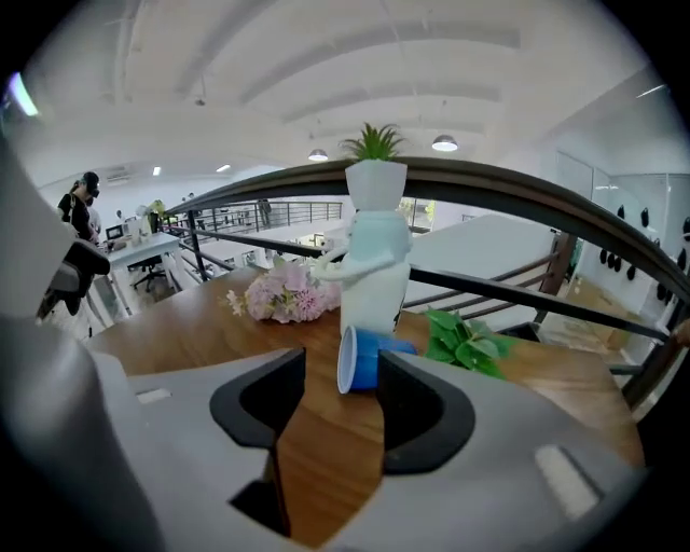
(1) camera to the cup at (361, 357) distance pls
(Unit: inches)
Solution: Somewhere near 5.6 in.
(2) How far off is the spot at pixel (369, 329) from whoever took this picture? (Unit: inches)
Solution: The depth is 7.3 in.
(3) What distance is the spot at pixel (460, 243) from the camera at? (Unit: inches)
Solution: Estimated at 57.2 in.
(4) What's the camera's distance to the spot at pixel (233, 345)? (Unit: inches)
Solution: About 8.1 in.
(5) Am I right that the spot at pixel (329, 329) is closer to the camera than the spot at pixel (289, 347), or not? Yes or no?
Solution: no
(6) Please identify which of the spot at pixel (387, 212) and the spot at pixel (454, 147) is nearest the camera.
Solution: Looks like the spot at pixel (387, 212).
